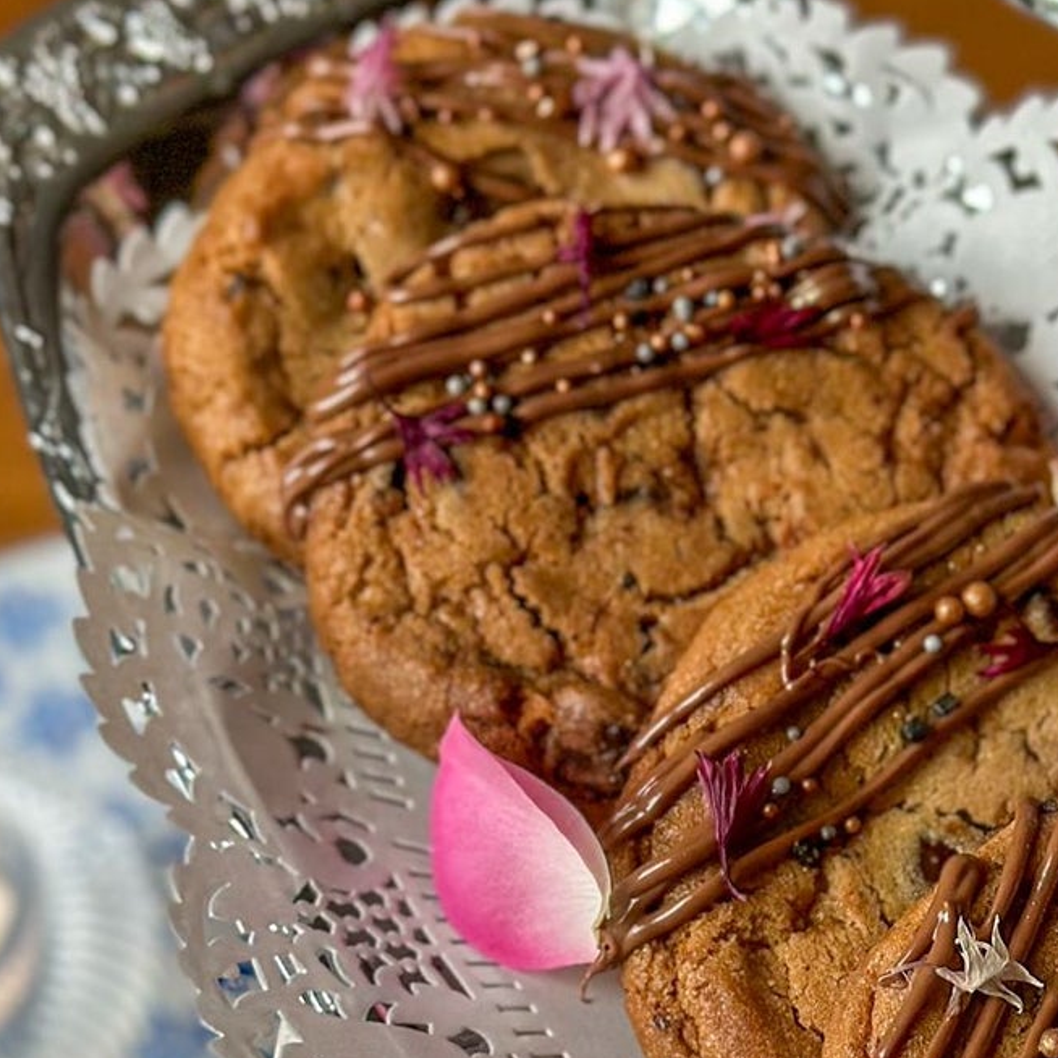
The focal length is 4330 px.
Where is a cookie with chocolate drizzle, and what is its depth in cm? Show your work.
Position in the image: (610, 457)
Edge pixels: (311, 600), (971, 314)
Size in pixels = √((971 − 311)² + (600 − 314)²) = 719 px
Real size ≈ 9.4 cm
Depth = focal length × real size / size in pixels = 4330 × 9.4 / 719 = 56.6 cm
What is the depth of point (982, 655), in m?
0.545
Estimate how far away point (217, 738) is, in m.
0.549
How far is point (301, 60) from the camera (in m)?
0.615
